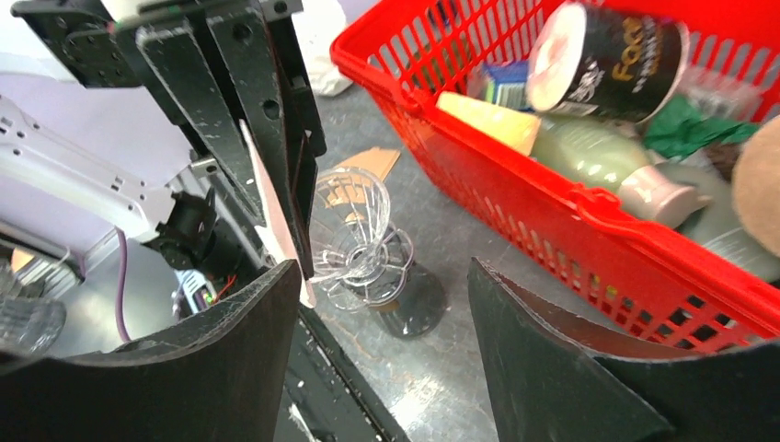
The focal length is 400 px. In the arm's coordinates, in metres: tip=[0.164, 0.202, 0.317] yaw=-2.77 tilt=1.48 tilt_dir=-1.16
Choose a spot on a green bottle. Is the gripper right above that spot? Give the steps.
Green bottle: at (713, 229)
Spot straight below the gripper: (498, 402)
Offset right in the image ~ 0.210 m
Offset up in the image ~ 0.112 m
Image right, in the arm's axes = (cos(yaw), sin(yaw)) = (cos(-2.77), sin(-2.77)) = (-0.932, -0.363)
Image up, in the arm's axes = (-sin(yaw), cos(yaw)) = (0.363, -0.932)
Move = offset right * image right + offset up * image up = 0.210 * (-0.932, -0.363) + 0.112 * (0.363, -0.932) = (-0.155, -0.181) m
Target = tip + move = (0.164, 0.202) + (-0.155, -0.181) = (0.009, 0.021) m
Distance to move = sqrt((-0.155)**2 + (-0.181)**2) = 0.238 m
Lined up (within 0.02 m)? 0.238 >= 0.02, so no
